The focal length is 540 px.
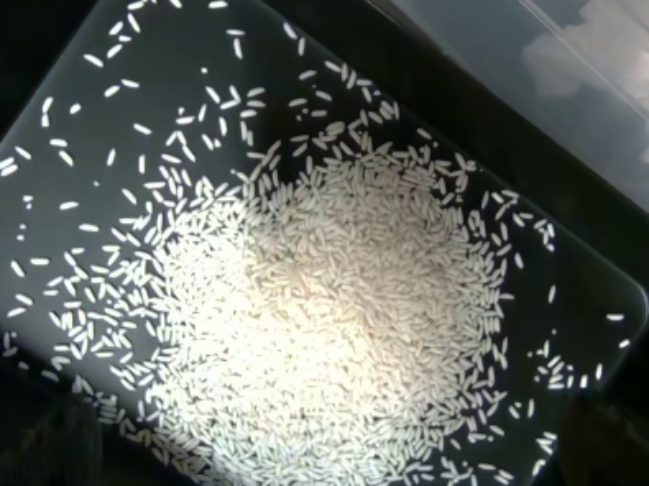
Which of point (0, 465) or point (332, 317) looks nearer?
point (0, 465)

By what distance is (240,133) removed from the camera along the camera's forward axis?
7.76 inches

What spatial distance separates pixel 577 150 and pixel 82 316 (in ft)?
0.64

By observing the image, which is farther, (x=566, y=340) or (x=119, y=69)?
(x=566, y=340)

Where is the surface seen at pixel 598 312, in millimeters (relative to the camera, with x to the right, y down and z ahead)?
(111, 28, 215)

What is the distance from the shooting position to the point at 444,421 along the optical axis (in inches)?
8.45

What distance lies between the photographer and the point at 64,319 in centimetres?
20.0

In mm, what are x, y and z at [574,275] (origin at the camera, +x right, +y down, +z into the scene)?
(100, 13, 213)

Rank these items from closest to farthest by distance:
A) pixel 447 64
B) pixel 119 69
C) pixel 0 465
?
pixel 0 465 < pixel 447 64 < pixel 119 69

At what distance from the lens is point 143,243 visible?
0.20 meters

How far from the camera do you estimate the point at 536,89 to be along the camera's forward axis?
0.628ft

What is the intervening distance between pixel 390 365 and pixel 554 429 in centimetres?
7.6

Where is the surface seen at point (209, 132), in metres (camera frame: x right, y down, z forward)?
(-0.042, -0.041, 0.196)

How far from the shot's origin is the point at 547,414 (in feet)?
0.72

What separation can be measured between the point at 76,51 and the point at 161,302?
0.10 m

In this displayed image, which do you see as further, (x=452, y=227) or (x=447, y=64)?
(x=452, y=227)

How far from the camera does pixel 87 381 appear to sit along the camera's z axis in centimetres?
20.3

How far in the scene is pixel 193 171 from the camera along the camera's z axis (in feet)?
0.65

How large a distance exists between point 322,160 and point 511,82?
0.244 feet

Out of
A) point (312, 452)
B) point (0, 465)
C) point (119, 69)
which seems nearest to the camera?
point (0, 465)

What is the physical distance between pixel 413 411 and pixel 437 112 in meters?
0.12

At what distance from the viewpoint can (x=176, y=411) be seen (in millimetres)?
206

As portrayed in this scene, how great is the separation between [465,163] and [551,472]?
5.17 inches
